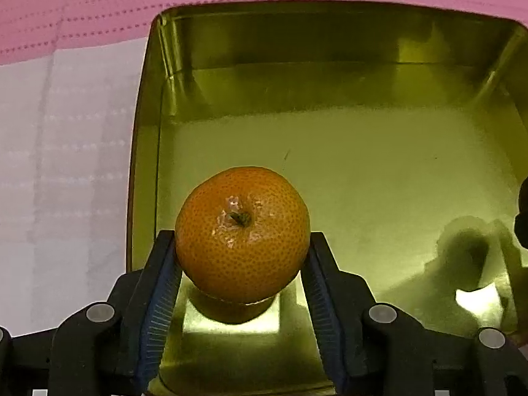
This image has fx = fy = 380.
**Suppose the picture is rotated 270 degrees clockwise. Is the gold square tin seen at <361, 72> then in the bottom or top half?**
Top.

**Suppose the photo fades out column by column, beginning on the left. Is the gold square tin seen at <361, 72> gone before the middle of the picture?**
No.

